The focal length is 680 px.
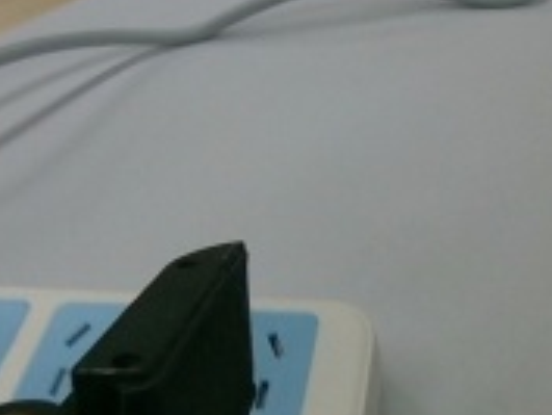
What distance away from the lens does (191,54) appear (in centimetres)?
33.9

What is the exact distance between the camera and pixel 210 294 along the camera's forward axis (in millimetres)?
88

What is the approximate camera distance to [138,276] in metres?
0.249

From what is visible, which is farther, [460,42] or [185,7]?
[185,7]

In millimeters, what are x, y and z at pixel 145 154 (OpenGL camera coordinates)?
(-52, 21, -294)

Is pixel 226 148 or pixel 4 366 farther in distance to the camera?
pixel 226 148

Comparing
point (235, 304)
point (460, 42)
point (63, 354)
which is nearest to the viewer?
point (235, 304)

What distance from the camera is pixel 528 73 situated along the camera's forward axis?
0.934ft

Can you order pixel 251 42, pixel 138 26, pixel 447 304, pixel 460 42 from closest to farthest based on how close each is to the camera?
pixel 447 304 → pixel 460 42 → pixel 251 42 → pixel 138 26

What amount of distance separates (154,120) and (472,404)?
18.7 centimetres

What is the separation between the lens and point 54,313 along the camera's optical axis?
0.203 m

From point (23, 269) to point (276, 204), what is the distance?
9.3cm

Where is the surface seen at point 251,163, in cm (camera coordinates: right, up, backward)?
(-0.9, 1.7, -27.8)

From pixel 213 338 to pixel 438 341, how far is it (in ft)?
0.439

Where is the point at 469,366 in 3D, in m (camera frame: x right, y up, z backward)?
(0.058, -0.048, -0.197)

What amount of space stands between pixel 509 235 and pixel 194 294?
0.547 ft

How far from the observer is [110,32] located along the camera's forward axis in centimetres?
34.2

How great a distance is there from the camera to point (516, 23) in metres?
0.311

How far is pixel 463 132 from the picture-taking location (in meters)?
0.267

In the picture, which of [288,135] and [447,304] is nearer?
[447,304]

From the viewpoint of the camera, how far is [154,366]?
0.073 meters

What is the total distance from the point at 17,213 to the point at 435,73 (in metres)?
0.180

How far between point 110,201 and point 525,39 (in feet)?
0.639
